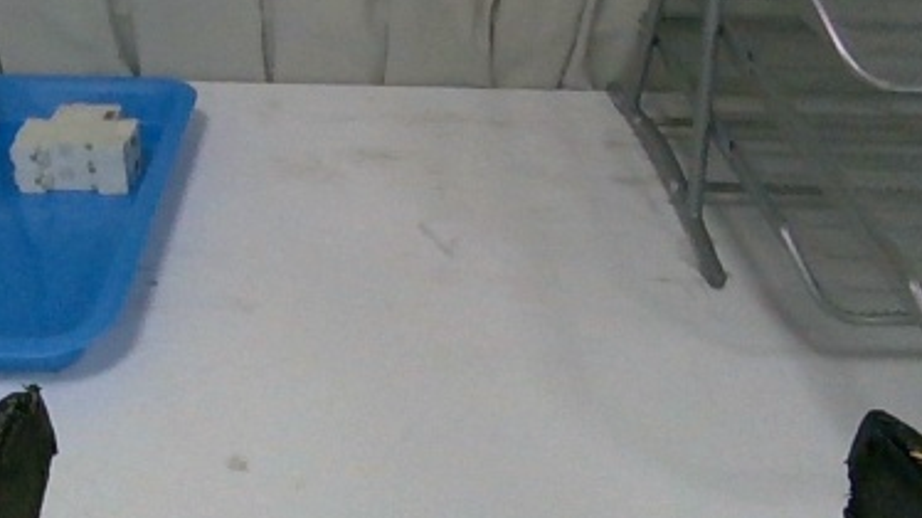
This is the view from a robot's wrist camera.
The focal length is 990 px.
**Question:** If the left half of the photo were blacked out, could you still see the white blocky component?
**Answer:** No

**Question:** Sliding the camera sideways to centre the white blocky component, which way should it move, left or right?
**Answer:** Left

